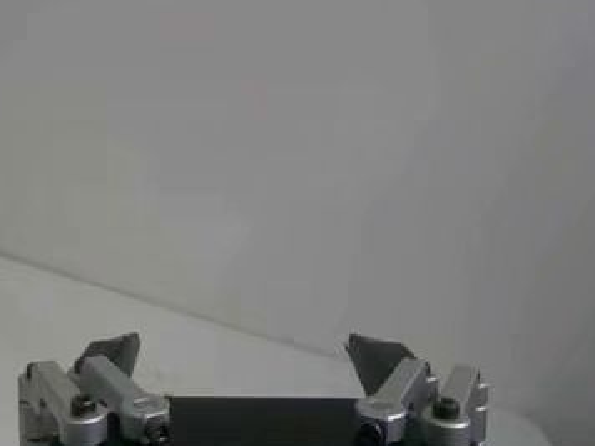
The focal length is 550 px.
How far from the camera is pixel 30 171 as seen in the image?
0.55 m

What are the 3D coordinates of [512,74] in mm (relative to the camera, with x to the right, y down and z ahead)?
(182, -128, 497)

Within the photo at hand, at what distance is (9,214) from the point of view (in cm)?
55.9

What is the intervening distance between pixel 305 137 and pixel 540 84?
0.672 feet

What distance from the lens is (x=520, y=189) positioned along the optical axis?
52.1 centimetres

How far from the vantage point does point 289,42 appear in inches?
19.73

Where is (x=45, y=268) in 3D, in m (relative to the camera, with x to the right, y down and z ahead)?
(-0.276, 0.050, 0.569)

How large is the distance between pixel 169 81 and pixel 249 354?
27.6 centimetres

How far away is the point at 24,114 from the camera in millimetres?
533

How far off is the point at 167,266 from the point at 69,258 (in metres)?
0.11

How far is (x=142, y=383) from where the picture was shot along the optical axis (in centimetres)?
43.5

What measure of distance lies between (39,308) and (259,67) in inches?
12.15

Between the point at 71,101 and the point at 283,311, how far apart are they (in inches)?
11.97

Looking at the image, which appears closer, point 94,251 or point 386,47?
point 386,47

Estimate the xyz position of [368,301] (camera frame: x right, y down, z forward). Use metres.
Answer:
(0.068, 0.077, 0.556)

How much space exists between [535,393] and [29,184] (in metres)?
0.55

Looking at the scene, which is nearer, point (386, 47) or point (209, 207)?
point (386, 47)

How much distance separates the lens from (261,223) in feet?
1.78

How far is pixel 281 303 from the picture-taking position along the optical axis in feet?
1.84

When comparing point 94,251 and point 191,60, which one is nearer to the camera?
point 191,60

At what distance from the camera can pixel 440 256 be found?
0.54 m
